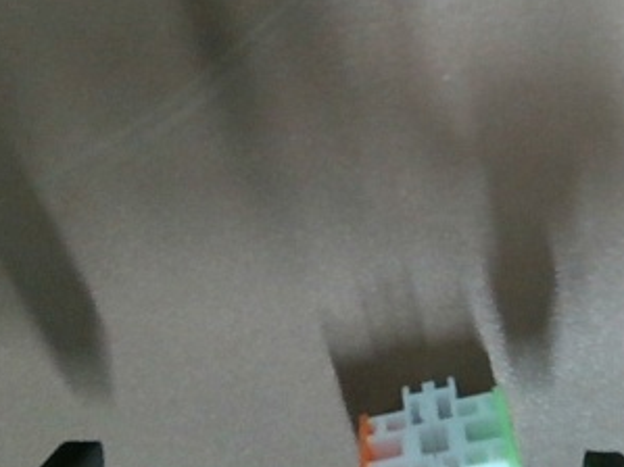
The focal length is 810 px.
the point at <483, 463> depth (inches) = 5.6
viewer distance to the point at <608, 365> (inches) = 6.4
camera-to-point at <374, 428> distance (inches) = 6.3
depth reading for the point at <24, 142> (inches) = 5.9
the point at <63, 324> distance to camera (inches) = 6.5
the point at <309, 184> depth (from camera) (inches) = 5.9
depth of the point at <445, 151> (inches) = 5.7
